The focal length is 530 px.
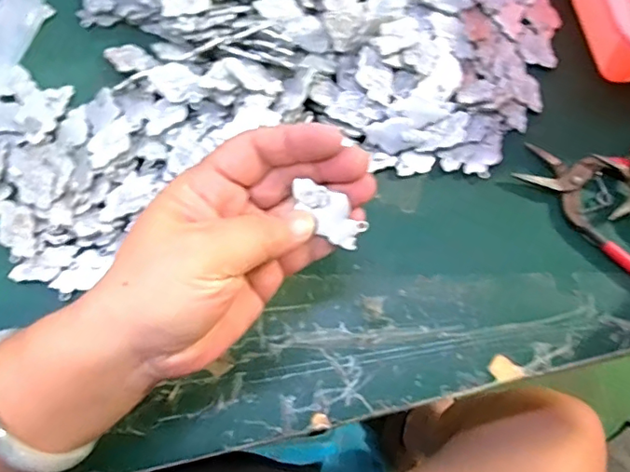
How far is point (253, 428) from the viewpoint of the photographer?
12.08 inches

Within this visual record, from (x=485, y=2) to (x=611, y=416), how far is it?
0.904 metres

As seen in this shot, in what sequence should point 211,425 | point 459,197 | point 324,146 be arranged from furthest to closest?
1. point 459,197
2. point 211,425
3. point 324,146

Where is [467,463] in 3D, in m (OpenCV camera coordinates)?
(0.139, 0.207, 0.490)

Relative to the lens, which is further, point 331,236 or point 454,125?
point 454,125

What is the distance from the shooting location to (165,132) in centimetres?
33.9

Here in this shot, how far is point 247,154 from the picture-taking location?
232 millimetres

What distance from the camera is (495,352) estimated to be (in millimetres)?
316

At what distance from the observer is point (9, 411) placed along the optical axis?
0.217m

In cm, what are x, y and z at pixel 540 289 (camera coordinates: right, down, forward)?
(13.9, 3.3, 32.5)

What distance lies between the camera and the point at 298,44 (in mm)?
354

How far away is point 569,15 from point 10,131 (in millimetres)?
394

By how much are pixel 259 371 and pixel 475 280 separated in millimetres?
141

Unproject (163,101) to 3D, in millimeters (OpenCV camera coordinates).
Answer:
(-98, -87, 344)

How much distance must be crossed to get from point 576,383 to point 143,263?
103.1cm

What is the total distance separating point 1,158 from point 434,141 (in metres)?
0.278

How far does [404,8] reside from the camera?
0.357 m

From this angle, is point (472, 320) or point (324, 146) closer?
point (324, 146)

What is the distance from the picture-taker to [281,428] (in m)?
0.307

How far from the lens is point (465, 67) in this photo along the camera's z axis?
13.96 inches

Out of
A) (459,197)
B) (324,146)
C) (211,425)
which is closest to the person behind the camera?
(324,146)

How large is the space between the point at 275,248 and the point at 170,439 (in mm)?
146

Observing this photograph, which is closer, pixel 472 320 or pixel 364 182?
pixel 364 182
